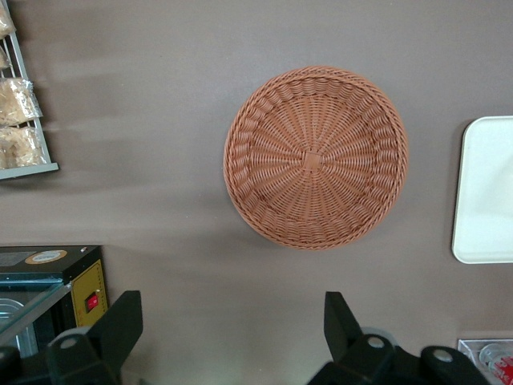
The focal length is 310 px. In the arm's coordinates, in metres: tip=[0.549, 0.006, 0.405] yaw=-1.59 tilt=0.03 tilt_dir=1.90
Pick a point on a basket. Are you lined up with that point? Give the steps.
Basket: at (315, 156)
Spot straight below the gripper: (257, 187)
Gap right in the image: about 0.099 m
Gap up in the image: about 0.052 m
Image right, in the arm's axes = (cos(yaw), sin(yaw)) = (cos(-1.59), sin(-1.59)) = (-0.019, -1.000)
Image up, in the arm's axes = (-sin(yaw), cos(yaw)) = (1.000, -0.019)
Move = gap right * image right + gap up * image up = 0.099 * (-0.019, -1.000) + 0.052 * (1.000, -0.019) = (0.050, -0.100) m
New position = tip + move = (0.549, 0.006) + (0.050, -0.100) = (0.599, -0.094) m
Distance to move = sqrt(0.050^2 + (-0.100)^2) = 0.112 m
Lined up (within 0.02 m)? 0.112 >= 0.02, so no
